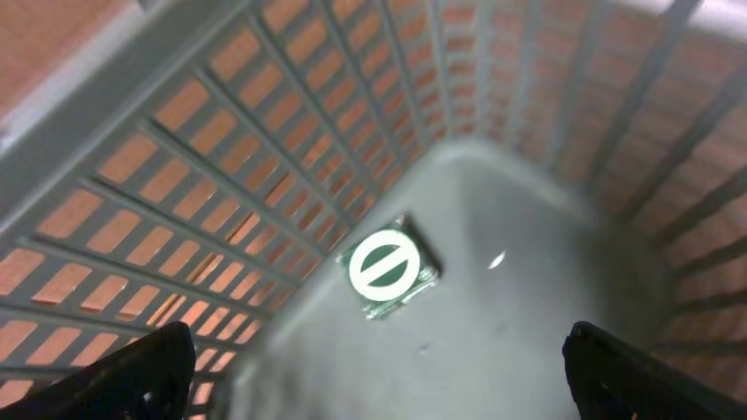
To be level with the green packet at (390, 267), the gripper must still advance 19 cm.
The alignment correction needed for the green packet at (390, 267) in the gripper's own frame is 1 cm to the right and 11 cm down.
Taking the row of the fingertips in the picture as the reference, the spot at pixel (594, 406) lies below it.
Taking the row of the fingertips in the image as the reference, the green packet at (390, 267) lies above it.
